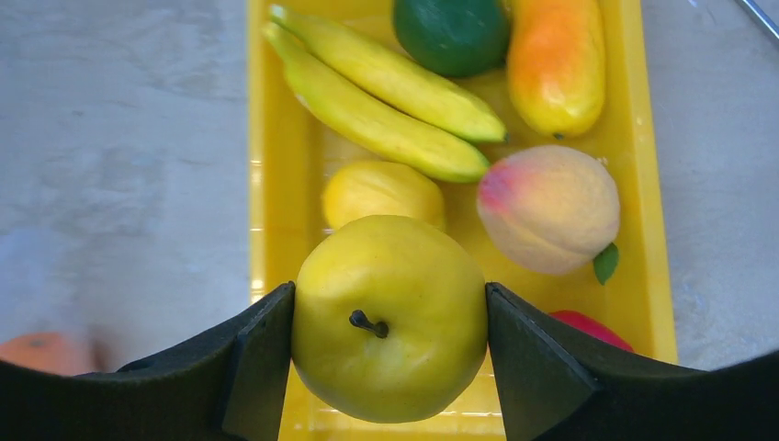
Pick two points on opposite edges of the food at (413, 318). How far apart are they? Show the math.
True span ≈ 6.5 cm
Endpoints: (293, 318), (486, 318)
Span in pixels = 486 - 293 = 193 px
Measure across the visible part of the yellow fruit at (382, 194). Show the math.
True span ≈ 7.9 cm
Endpoints: (322, 194), (442, 195)
Span in pixels = sqrt((442 - 322)^2 + (195 - 194)^2) = 120 px
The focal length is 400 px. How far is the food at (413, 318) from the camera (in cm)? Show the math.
Distance from the camera = focal length * true span / span in pixels = 400 * 6.5 / 193 = 13.5 cm
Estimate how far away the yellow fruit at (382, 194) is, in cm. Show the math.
Distance from the camera = focal length * true span / span in pixels = 400 * 7.9 / 120 = 26.3 cm
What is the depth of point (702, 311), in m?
0.264
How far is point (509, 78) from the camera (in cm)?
26.4
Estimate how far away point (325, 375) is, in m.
0.127
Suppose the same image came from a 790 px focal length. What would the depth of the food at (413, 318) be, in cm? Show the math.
Distance from the camera = focal length * true span / span in pixels = 790 * 6.5 / 193 = 26.6 cm
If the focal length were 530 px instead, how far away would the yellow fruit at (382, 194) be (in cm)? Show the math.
Distance from the camera = focal length * true span / span in pixels = 530 * 7.9 / 120 = 34.9 cm
